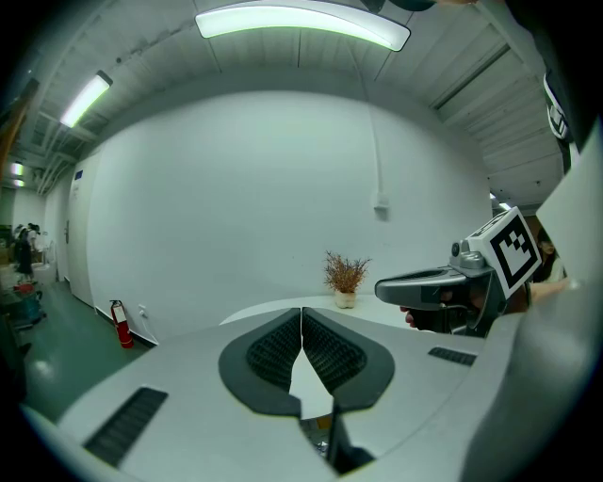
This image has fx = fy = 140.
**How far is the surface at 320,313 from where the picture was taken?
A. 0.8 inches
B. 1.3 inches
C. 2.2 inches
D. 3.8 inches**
D.

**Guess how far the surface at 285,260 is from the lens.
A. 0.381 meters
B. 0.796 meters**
B.

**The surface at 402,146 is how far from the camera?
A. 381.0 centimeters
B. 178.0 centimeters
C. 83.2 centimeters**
C.

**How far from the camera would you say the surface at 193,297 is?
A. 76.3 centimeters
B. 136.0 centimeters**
A.

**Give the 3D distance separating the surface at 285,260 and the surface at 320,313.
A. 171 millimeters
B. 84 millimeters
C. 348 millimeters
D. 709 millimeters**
D.

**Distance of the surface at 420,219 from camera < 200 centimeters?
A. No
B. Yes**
B.

